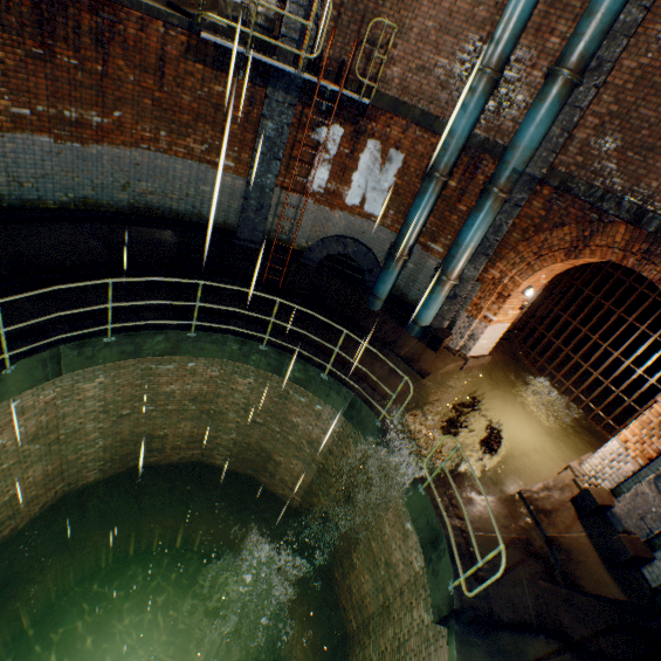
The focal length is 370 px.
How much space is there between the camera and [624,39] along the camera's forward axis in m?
6.00

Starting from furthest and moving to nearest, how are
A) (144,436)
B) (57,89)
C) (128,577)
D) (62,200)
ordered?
(128,577), (144,436), (62,200), (57,89)

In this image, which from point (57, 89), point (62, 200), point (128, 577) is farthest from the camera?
point (128, 577)

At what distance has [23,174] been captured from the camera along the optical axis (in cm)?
726

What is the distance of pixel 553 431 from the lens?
934cm

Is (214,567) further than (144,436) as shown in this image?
Yes

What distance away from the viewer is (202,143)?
842cm

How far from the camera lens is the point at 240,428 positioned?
9.95 meters

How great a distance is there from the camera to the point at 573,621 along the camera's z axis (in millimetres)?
5595

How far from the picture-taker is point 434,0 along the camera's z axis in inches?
275

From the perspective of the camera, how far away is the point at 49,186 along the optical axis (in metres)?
7.66

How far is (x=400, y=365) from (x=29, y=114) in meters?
8.87

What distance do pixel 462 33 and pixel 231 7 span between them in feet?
15.0

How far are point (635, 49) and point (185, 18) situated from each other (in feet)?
27.4

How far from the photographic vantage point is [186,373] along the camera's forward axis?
8.59 metres

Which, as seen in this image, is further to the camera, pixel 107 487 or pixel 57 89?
pixel 107 487

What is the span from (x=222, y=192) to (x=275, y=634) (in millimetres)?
14089

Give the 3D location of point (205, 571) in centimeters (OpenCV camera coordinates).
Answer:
(-447, 861, 1384)

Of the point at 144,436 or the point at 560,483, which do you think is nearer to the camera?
the point at 560,483

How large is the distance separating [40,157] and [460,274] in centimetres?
913

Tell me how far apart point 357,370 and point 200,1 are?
7495 millimetres

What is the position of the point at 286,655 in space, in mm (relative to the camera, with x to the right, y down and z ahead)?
(-1377, 10183, 12194)

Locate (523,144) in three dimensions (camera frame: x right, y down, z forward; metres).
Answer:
(3.70, -3.56, 6.96)
